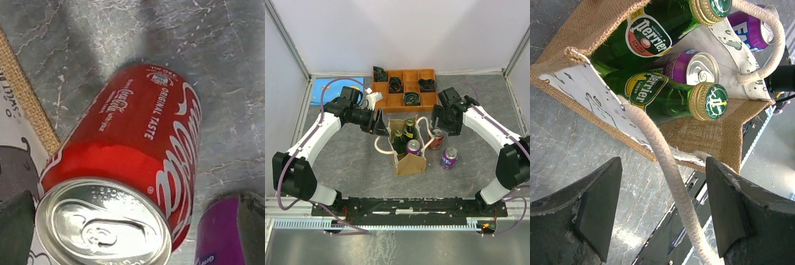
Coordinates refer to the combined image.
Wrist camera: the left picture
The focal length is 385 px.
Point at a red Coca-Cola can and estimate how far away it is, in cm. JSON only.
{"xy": [129, 161], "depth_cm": 13.8}
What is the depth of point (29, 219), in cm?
14.2
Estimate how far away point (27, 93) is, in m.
0.247
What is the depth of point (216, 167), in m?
0.254
